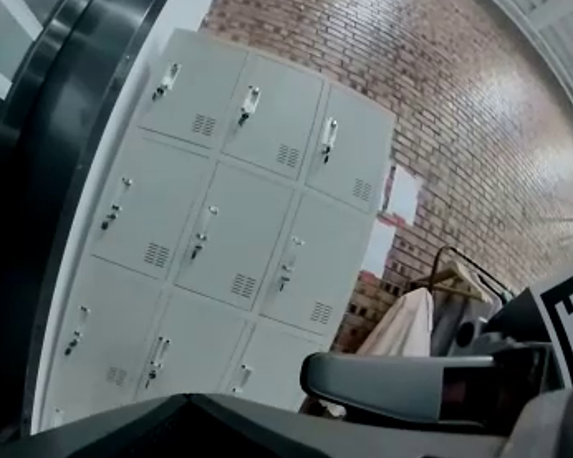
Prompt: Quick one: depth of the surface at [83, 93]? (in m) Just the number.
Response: 0.498

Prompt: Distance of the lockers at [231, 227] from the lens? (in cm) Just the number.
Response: 78.1

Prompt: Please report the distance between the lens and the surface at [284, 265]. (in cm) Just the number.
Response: 83.3

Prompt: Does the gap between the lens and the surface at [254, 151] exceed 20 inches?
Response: yes

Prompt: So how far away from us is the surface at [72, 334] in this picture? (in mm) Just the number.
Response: 561

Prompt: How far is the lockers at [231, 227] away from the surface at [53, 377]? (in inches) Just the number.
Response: 33.2

